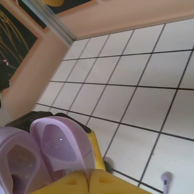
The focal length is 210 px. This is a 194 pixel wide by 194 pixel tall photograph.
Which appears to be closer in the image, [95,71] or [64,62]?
[95,71]

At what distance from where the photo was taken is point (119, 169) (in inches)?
15.98

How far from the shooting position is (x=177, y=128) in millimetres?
383

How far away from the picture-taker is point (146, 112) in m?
0.44

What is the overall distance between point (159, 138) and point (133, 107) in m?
0.10

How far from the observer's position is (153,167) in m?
0.37

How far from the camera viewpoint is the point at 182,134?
1.213ft

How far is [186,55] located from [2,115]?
1.367 feet

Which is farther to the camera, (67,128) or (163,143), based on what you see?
(163,143)

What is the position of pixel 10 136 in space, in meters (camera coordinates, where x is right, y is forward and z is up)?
(-0.041, 0.094, -0.019)

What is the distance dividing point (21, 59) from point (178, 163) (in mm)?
658

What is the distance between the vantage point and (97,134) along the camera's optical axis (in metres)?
0.49

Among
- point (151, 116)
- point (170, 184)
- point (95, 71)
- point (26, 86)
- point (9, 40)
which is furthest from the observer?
point (26, 86)

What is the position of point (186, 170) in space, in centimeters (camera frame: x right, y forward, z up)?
(14.4, 33.3, -11.8)

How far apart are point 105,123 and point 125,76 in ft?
0.45

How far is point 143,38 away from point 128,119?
0.25 meters

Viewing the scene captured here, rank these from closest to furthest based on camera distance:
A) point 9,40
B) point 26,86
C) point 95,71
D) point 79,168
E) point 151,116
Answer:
1. point 79,168
2. point 151,116
3. point 95,71
4. point 9,40
5. point 26,86

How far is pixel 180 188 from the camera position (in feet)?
1.06

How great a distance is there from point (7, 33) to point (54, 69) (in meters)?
0.21

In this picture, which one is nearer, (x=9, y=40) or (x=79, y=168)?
(x=79, y=168)

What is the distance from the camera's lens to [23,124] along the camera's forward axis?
174 mm

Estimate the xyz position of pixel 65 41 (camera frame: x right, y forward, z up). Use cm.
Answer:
(-14.0, 89.7, 24.2)

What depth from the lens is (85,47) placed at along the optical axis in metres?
0.77
